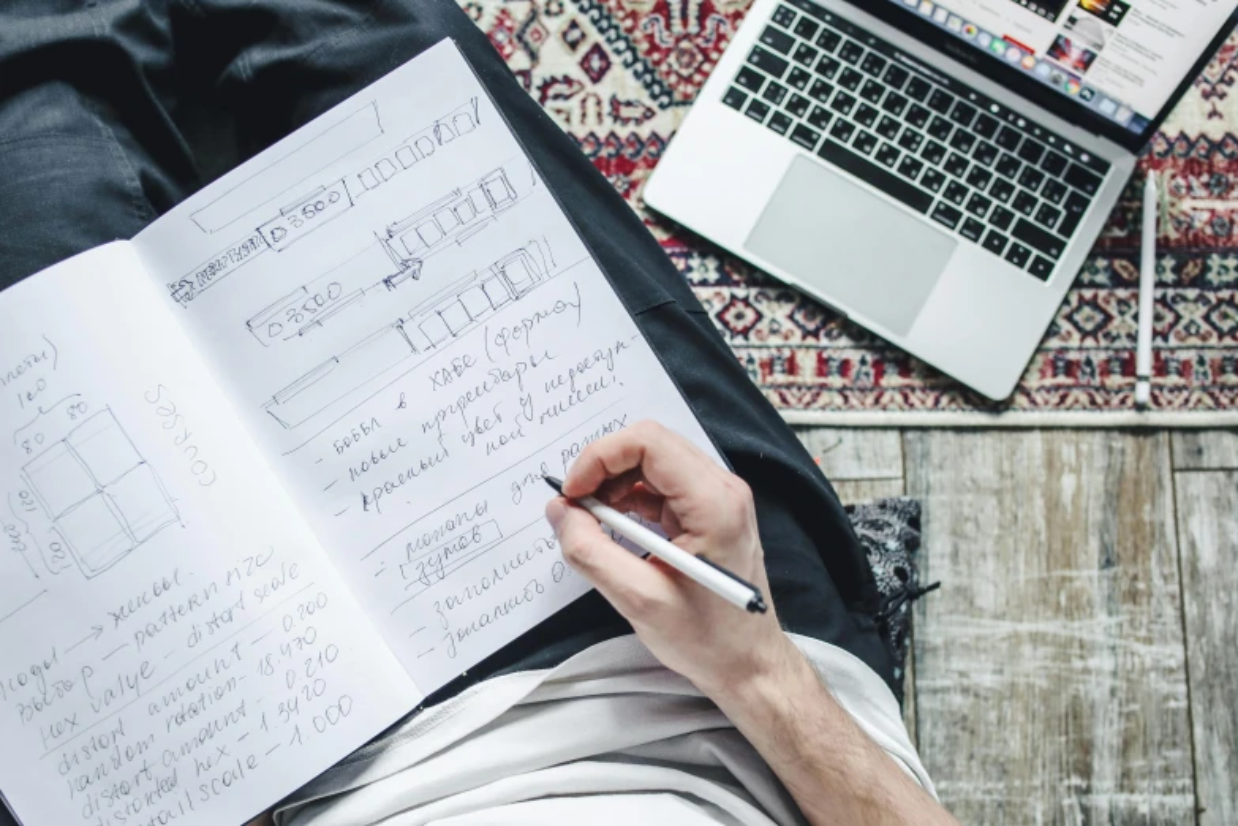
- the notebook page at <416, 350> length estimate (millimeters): 318
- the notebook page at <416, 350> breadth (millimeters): 222
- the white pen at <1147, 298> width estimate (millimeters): 9
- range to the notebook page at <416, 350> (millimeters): 829
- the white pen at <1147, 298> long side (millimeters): 167
